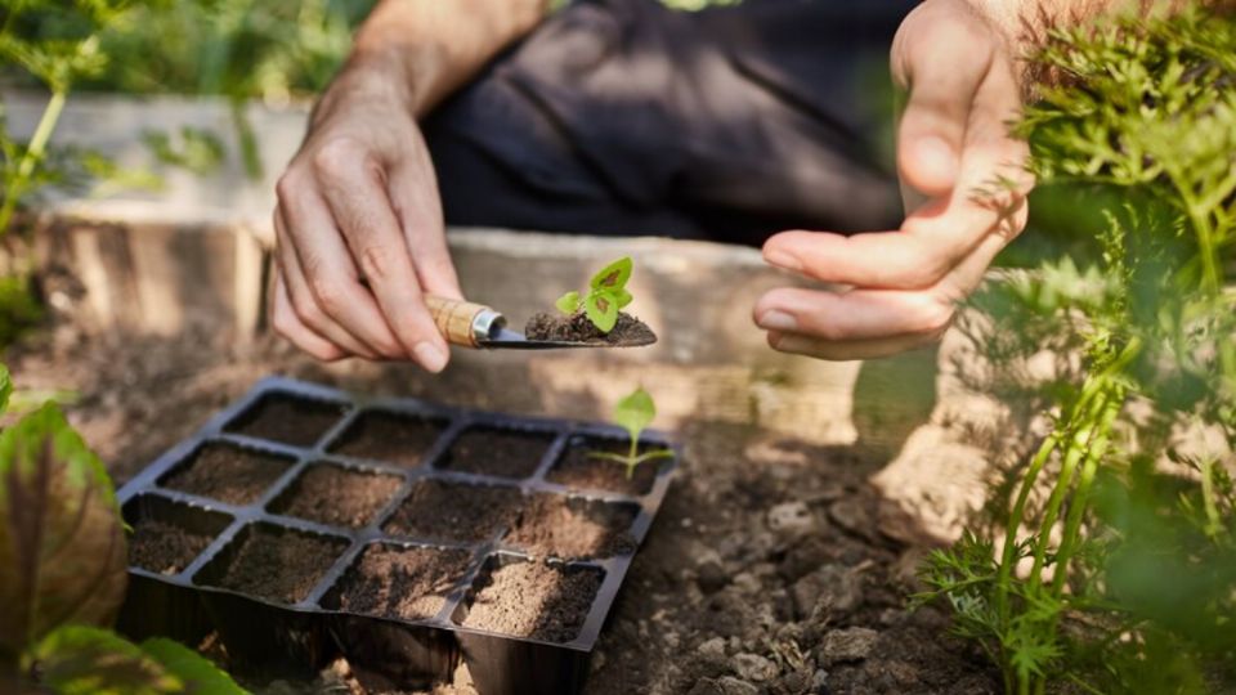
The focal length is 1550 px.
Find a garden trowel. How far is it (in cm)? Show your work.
Pixel: (495, 328)
Opposite edges: (430, 313), (654, 341)
Apparent span = √((654 - 430)² + (341 - 313)²) = 226 px
Real span ≈ 10.8 cm
Depth = focal length × real span / apparent span = 1550 × 10.8 / 226 = 74.1 cm
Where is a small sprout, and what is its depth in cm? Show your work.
Pixel: (634, 425)
Opposite edges: (628, 479), (640, 386)
Apparent span = √((640 - 628)² + (479 - 386)²) = 94 px
Real span ≈ 4.8 cm
Depth = focal length × real span / apparent span = 1550 × 4.8 / 94 = 79.1 cm
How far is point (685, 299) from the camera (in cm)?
91.6
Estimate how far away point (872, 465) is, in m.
0.88
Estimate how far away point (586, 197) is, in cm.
103.3
